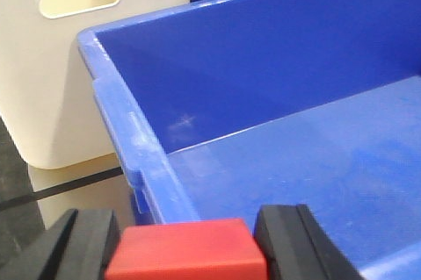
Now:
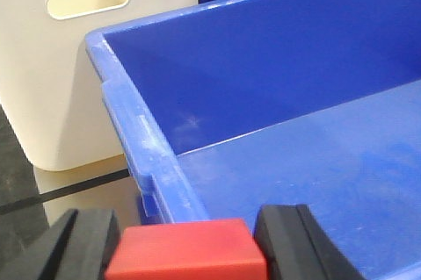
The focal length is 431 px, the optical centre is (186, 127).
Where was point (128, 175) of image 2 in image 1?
[121, 172]
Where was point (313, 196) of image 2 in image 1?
[304, 192]
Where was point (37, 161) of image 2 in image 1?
[31, 160]
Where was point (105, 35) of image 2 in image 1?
[97, 34]
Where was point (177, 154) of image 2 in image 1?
[169, 151]
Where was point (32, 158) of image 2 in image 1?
[25, 156]
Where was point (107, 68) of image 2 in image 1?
[99, 66]
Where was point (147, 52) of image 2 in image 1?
[139, 50]
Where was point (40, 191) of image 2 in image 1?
[34, 189]
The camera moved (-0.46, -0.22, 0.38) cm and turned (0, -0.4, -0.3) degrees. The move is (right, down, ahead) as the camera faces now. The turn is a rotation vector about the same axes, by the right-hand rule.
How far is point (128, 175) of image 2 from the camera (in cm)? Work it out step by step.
Same point in image 1: (121, 172)
Lens distortion: small
Without the rotation = (121, 172) rotated by (0, 0.4, 0.3) degrees = (124, 172)
Disparity in x = 124 - 128 = -4 px, too small to triangulate
Depth by eye ≈ 49.8 cm
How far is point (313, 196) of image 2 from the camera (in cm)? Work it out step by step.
Same point in image 1: (304, 192)
Lens distortion: small
Without the rotation = (304, 192) rotated by (0, 0.4, 0.3) degrees = (307, 193)
Disparity in x = 307 - 313 = -6 px, too small to triangulate
Depth by eye ≈ 43.4 cm
